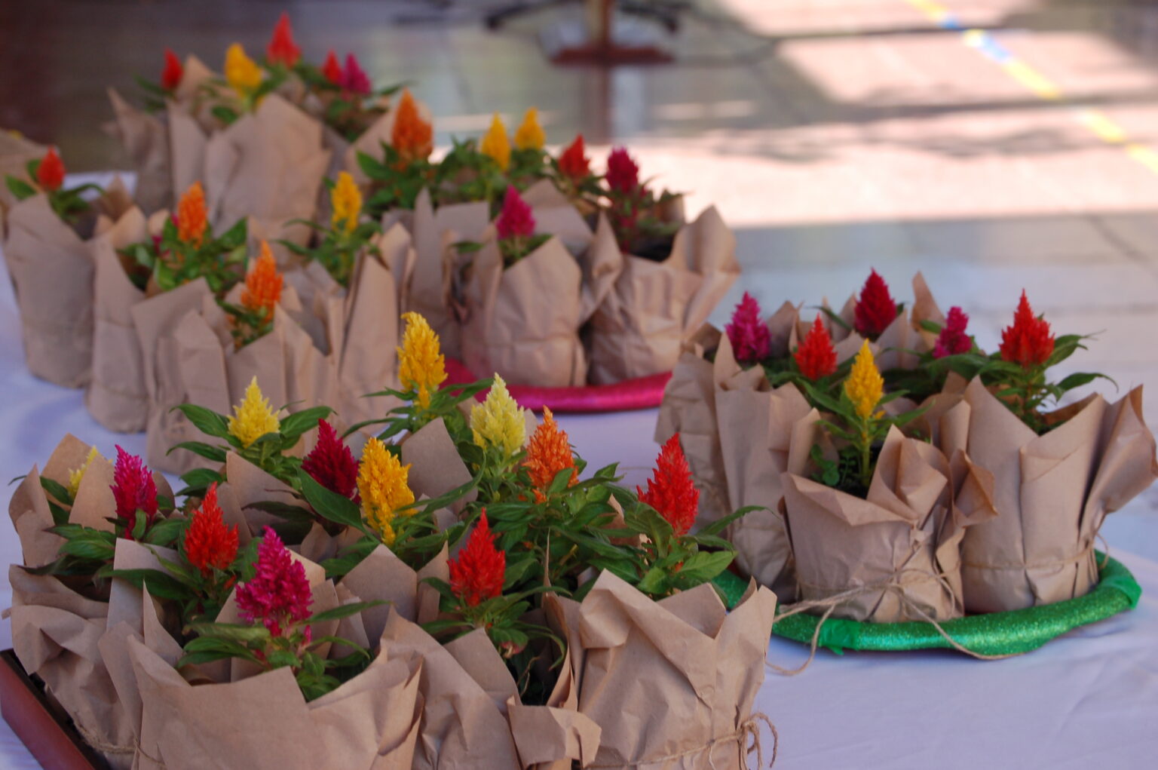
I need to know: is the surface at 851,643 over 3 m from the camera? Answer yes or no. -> no
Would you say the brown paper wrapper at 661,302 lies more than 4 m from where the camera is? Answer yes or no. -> no
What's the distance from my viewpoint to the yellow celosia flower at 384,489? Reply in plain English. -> Its depth is about 1.21 m.
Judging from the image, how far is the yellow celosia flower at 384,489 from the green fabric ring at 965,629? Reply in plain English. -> 0.44 m
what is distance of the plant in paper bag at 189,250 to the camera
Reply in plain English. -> 1.66 m from the camera.
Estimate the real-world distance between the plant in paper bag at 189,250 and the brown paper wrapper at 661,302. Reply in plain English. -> Looks like 0.41 m.
